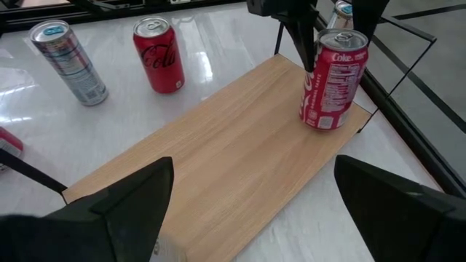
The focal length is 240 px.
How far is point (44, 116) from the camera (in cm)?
42.3
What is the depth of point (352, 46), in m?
0.261
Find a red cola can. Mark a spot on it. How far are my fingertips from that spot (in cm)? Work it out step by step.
Where the fingertips would meet: at (253, 171), depth ≈ 10.9 cm
Red cola can: at (340, 48), depth ≈ 26.0 cm
Forward = object depth - fingertip depth = 26.0 - 10.9 = 15.1 cm
Right of the fingertips ≈ 11.2 cm
Down from the fingertips ≈ -11.1 cm
Total distance = √(forward² + right² + down²) = √(15.1² + 11.2² + (-11.1)²) = 21.8 cm
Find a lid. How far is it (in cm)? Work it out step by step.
Pixel: (153, 25)
Edge pixels: (134, 26), (169, 26)
Apparent size = 169 - 134 = 35 px
Real size ≈ 5.4 cm
Distance from the camera = focal length · real size / apparent size = 240 · 5.4 / 35 = 37.0 cm
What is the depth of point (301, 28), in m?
0.248
